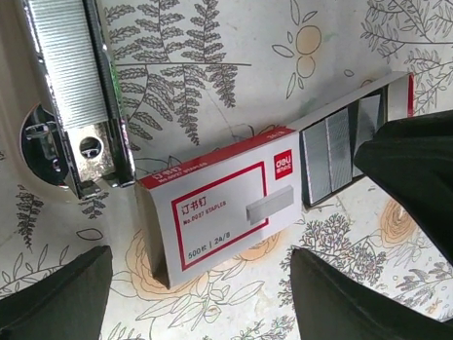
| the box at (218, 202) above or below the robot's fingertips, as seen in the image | above |
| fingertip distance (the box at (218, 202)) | 20 mm |
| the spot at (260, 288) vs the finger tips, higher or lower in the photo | lower |
